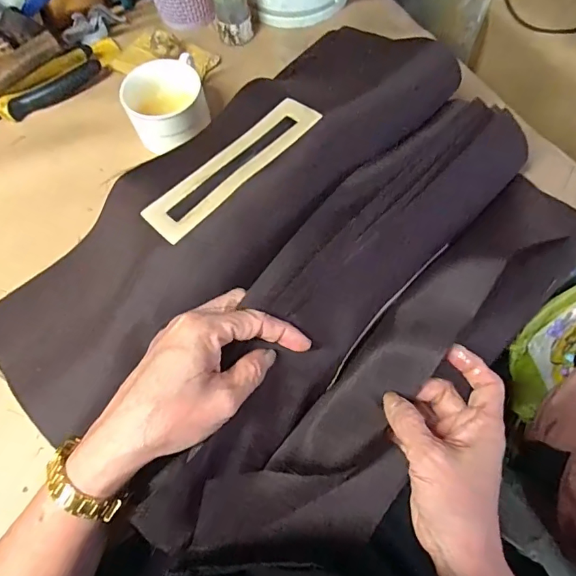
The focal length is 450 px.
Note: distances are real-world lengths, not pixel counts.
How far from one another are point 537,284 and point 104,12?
0.64m

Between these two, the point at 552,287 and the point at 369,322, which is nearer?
the point at 369,322

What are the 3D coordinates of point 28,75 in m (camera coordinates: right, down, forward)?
(-0.310, -0.254, 0.536)

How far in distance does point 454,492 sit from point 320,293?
154 millimetres

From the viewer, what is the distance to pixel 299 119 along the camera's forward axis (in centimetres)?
36.7

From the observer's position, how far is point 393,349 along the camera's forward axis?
0.34m

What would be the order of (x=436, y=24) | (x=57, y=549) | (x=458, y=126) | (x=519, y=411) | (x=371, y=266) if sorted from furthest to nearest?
(x=436, y=24)
(x=519, y=411)
(x=458, y=126)
(x=371, y=266)
(x=57, y=549)

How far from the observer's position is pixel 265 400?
12.45 inches

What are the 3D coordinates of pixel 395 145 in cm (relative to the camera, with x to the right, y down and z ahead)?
(9.6, -12.7, 39.1)

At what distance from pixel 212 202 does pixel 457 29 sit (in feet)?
1.78

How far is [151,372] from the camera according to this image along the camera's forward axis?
0.27m

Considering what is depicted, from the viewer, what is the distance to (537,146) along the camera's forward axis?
0.48m

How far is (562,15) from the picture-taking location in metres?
0.61

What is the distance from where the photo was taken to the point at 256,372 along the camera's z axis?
0.956 ft

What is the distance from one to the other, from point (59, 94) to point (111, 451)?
0.50 meters

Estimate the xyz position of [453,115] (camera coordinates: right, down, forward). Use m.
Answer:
(0.158, -0.164, 0.414)

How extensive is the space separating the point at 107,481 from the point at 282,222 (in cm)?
21.3

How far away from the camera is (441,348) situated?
331 mm

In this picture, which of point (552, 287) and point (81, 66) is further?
point (81, 66)

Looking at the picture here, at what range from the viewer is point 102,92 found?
0.58 m

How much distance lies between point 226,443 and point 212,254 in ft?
0.45

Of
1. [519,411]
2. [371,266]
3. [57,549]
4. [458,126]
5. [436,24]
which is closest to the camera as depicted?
[57,549]

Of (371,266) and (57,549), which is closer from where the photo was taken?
(57,549)
